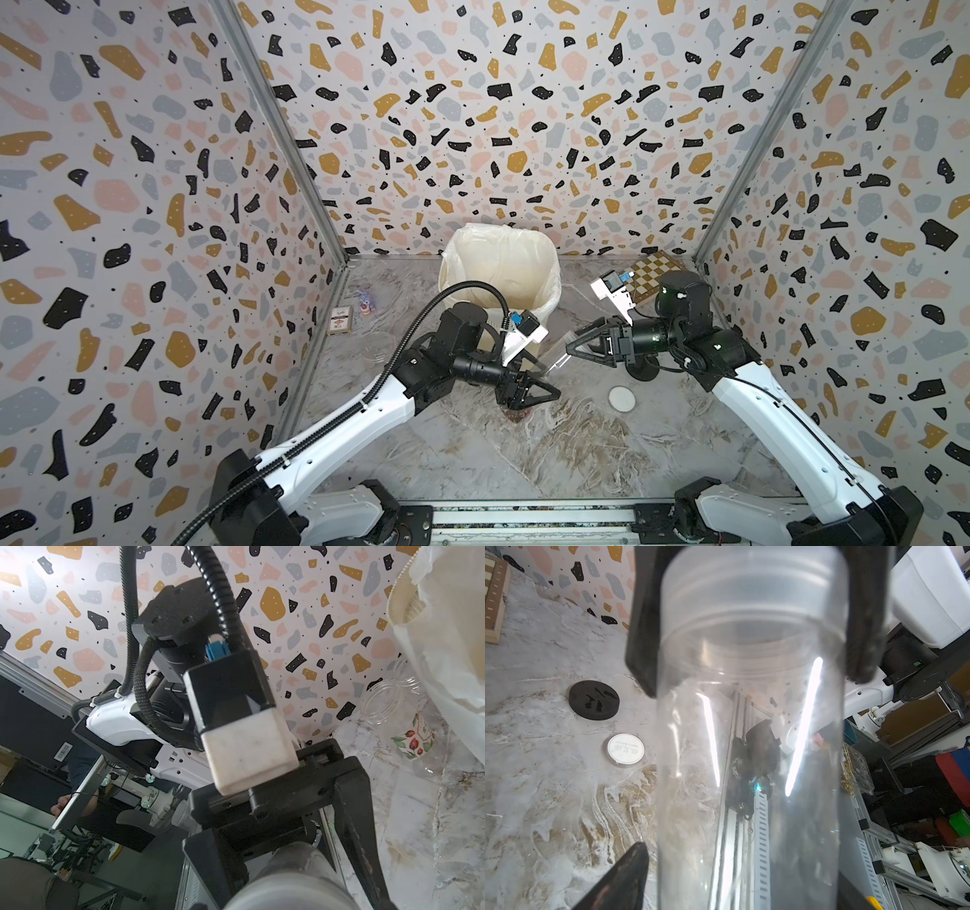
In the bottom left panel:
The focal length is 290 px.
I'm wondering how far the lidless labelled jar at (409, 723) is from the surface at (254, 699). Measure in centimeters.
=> Close to 36.4 cm.
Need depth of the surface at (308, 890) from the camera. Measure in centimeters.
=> Close to 6.6 cm.
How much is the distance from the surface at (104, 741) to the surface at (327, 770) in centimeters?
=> Looks like 41.5 cm.
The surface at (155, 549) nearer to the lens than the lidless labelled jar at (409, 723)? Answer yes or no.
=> No
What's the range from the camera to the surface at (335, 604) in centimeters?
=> 67.3 cm, roughly.
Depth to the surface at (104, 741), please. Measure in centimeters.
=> Maybe 48.9 cm.
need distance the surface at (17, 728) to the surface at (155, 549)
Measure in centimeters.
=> Close to 57.0 cm.
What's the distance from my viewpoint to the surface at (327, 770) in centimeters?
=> 15.9 cm from the camera.
